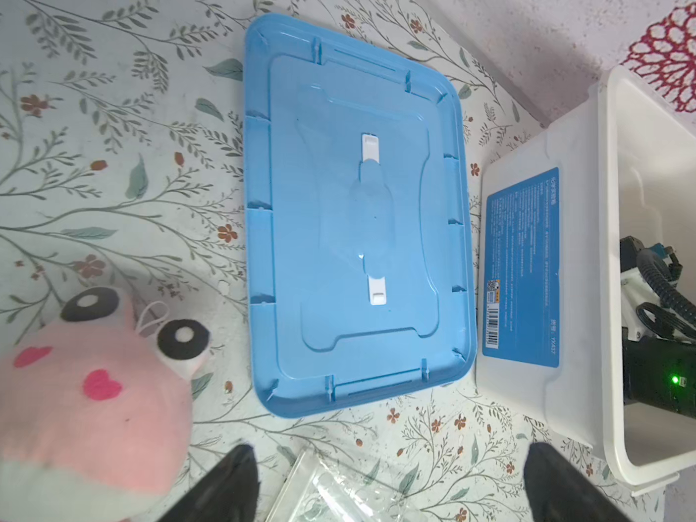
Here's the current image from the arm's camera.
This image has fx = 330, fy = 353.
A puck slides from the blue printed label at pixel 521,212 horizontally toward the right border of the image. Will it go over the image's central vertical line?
No

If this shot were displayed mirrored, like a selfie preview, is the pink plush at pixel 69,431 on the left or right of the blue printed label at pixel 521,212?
Right

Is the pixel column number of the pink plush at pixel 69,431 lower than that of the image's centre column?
Yes

